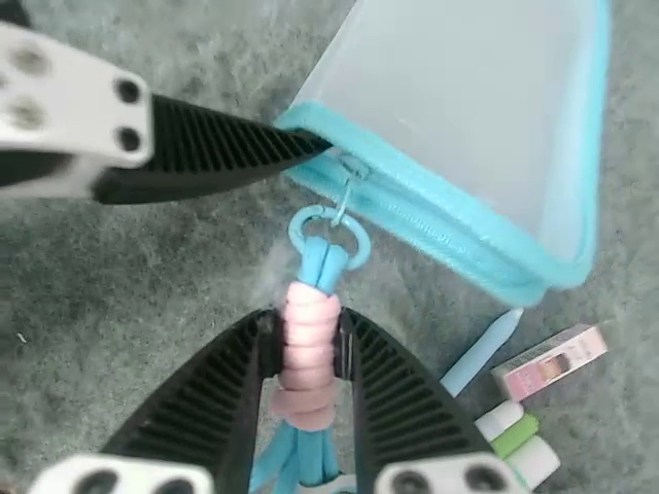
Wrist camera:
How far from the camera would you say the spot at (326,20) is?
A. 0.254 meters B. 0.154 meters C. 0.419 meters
A

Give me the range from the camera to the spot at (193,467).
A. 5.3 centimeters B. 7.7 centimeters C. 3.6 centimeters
B

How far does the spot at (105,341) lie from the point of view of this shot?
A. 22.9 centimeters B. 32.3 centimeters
A

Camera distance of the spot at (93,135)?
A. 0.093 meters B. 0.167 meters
A

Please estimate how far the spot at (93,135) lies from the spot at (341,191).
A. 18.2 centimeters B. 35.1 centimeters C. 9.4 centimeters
C

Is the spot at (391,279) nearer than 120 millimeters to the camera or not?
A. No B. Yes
A

